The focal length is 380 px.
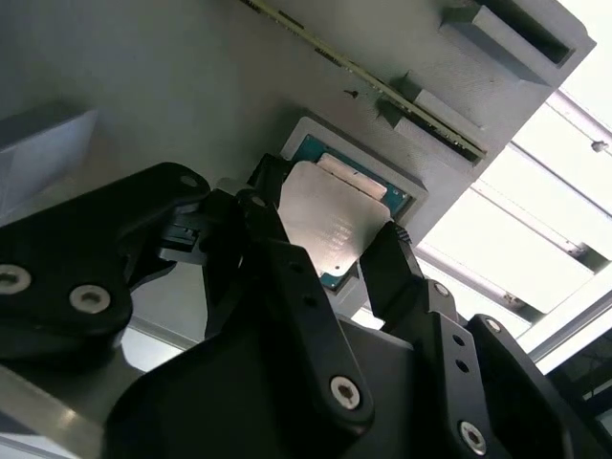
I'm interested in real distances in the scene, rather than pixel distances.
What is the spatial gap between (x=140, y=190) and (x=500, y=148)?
132 mm

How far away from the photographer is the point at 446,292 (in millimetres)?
123

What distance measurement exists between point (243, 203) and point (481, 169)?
0.323 feet

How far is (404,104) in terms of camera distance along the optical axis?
0.113m

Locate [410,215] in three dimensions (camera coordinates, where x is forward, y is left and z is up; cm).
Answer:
(14.9, -4.2, 0.4)

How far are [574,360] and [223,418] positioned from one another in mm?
1691

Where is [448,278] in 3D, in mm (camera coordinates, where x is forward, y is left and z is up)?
(188, -71, -26)

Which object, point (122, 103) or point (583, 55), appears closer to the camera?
point (583, 55)

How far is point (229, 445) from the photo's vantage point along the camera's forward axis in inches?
2.24

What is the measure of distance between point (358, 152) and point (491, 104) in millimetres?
53

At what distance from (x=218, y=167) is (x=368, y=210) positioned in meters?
0.063

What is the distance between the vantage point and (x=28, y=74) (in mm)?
138

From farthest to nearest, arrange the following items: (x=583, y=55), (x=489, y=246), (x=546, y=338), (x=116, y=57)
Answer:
1. (x=546, y=338)
2. (x=489, y=246)
3. (x=116, y=57)
4. (x=583, y=55)

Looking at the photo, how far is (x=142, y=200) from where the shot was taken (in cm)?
9.3

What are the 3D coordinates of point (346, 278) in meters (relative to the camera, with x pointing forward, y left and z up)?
(0.167, -0.018, -0.023)

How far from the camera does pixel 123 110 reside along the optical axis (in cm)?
14.4

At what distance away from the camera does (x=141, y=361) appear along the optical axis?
0.220 metres

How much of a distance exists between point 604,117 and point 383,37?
0.316ft

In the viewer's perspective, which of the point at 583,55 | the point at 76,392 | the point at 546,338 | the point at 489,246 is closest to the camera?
the point at 76,392

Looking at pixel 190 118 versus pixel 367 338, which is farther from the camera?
pixel 190 118

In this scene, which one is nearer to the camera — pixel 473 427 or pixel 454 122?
pixel 473 427

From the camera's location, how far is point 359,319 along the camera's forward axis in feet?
0.665

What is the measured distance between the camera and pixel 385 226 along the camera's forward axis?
15.0cm
